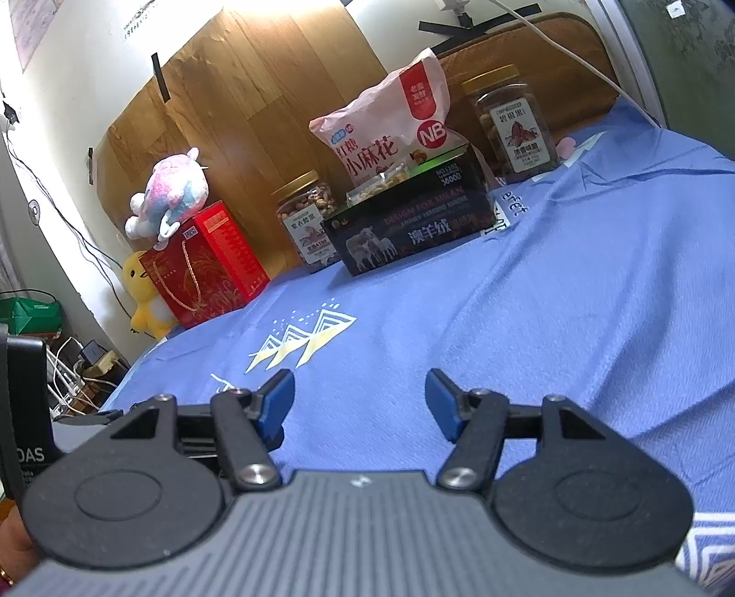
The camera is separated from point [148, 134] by 604 millimeters.
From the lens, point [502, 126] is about 407 millimeters away.
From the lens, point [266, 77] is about 516 millimeters away.
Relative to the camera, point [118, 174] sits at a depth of 662 millimeters.
